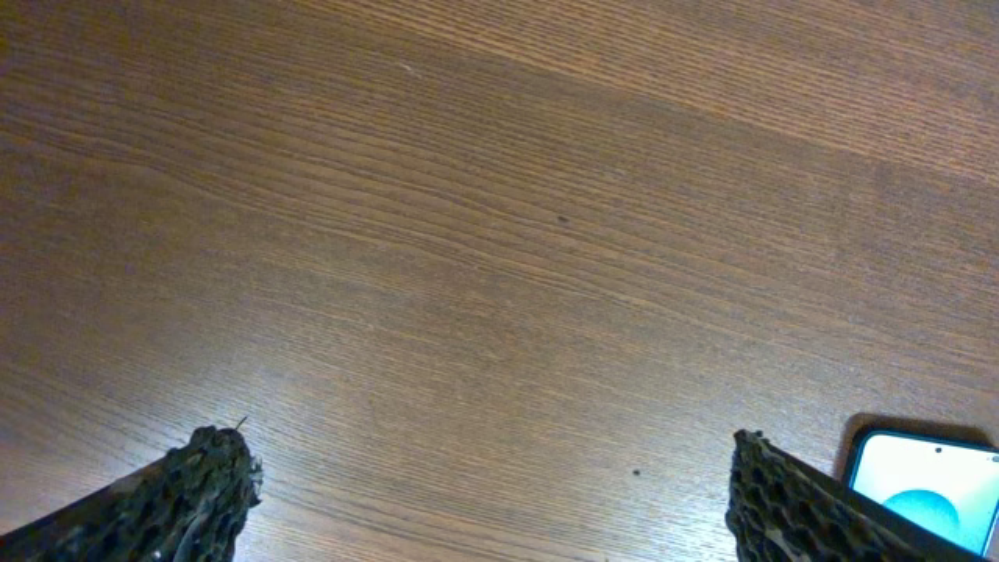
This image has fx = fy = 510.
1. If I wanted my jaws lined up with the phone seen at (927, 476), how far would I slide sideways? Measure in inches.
Approximately 9.0 inches right.
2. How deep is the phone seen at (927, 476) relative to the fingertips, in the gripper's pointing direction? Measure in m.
Approximately 0.124 meters.
